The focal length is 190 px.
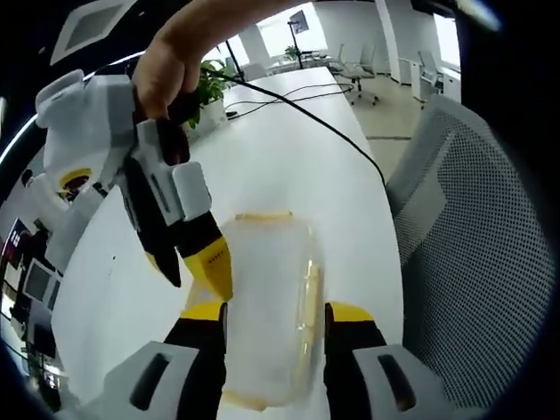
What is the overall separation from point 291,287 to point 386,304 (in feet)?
0.37

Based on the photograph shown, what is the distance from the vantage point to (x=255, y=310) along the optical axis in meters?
0.20

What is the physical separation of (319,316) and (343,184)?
0.20 metres

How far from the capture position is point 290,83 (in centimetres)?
93.4

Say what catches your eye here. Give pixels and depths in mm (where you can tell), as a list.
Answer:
- potted plant (208, 86): 545 mm
- black cable (334, 130)
- clear plastic container (266, 308)
- grey mesh chair (475, 264)
- white table (288, 148): 406 mm

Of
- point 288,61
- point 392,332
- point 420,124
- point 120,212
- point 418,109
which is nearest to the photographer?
point 392,332

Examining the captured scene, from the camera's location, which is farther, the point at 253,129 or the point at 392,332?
the point at 253,129

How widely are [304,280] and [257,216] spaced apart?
0.13 meters

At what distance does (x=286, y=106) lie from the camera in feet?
2.05

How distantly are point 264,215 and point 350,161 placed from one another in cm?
18.7

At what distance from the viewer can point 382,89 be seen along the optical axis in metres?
2.84

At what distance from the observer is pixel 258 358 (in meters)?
0.16

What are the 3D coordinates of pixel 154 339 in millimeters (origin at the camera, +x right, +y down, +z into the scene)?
(-188, 192, 184)

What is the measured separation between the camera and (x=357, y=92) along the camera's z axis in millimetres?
2664

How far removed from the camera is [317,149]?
0.38 meters

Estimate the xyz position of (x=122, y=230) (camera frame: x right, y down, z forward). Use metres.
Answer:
(-0.457, 0.054, 0.403)

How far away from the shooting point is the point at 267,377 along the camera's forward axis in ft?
0.45

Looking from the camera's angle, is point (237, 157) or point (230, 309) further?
point (237, 157)
